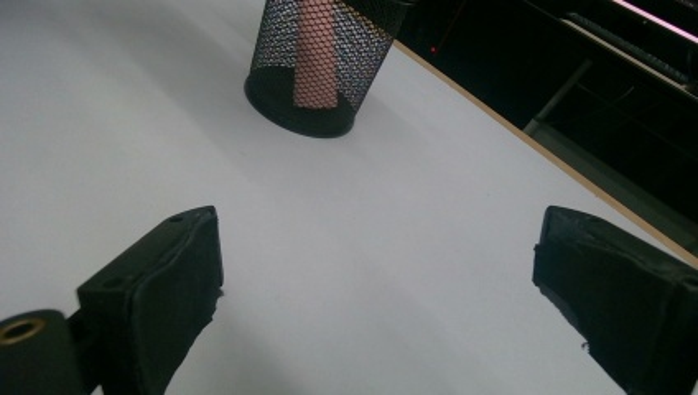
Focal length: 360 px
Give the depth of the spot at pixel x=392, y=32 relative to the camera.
0.21 m

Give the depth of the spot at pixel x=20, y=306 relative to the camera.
0.11 m

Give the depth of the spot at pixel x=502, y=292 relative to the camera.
0.20 m

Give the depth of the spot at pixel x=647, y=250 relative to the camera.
0.07 m

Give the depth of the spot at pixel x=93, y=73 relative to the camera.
0.20 m

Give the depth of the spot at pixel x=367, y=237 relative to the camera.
0.19 m

